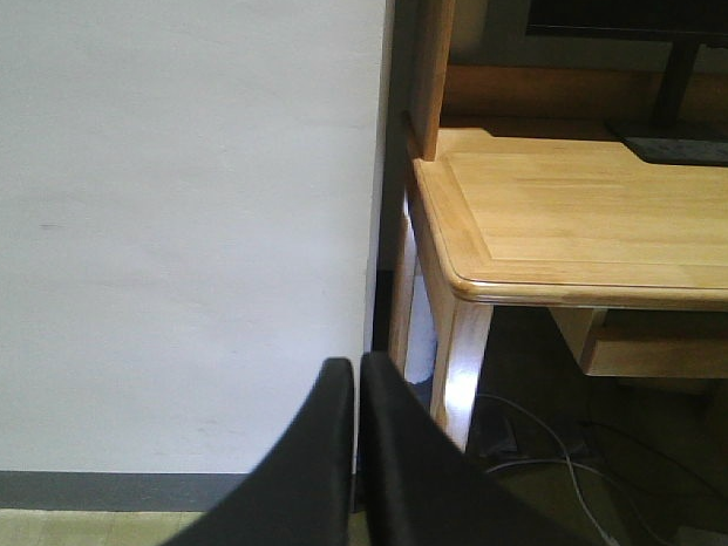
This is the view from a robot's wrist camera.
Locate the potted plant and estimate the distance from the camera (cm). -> This photo doesn't show any potted plant.
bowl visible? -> nope
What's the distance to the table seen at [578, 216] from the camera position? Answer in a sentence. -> The table seen at [578, 216] has a depth from the camera of 64.8 cm.
